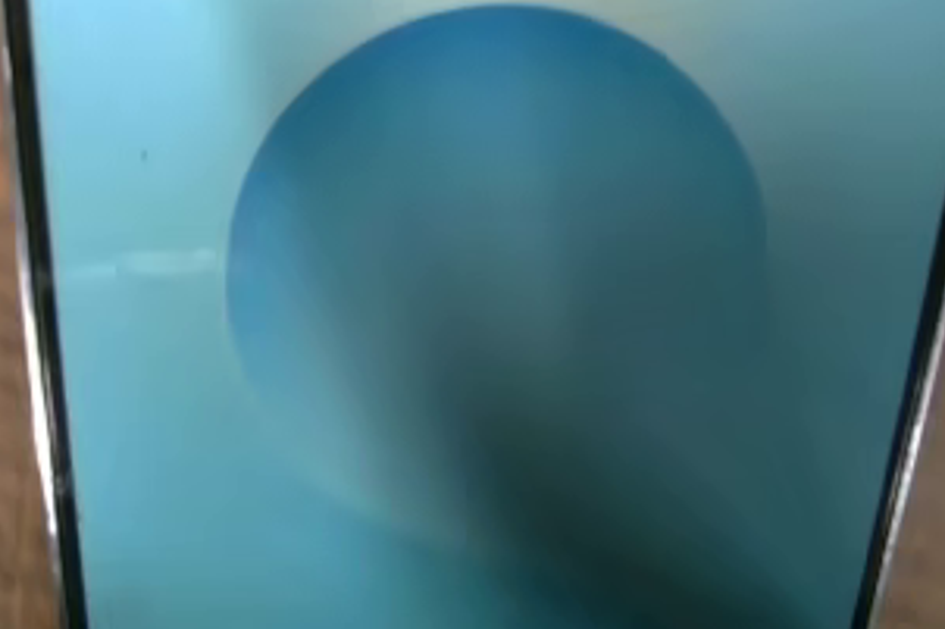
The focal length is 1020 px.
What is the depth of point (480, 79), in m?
0.07
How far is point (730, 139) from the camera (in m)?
0.08
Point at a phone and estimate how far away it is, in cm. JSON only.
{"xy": [499, 98], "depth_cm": 7.4}
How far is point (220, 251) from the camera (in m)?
0.08
